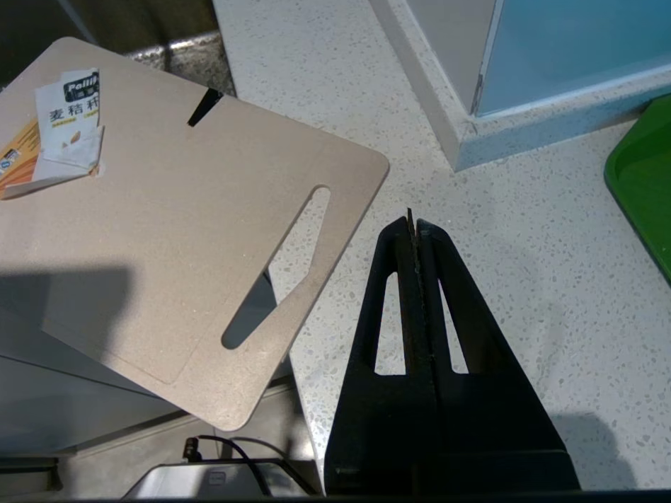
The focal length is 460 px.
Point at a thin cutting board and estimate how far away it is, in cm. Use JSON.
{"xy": [122, 256], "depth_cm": 35.6}
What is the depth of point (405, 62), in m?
0.42
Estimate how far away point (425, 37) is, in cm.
37.9
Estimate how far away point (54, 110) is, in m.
0.42
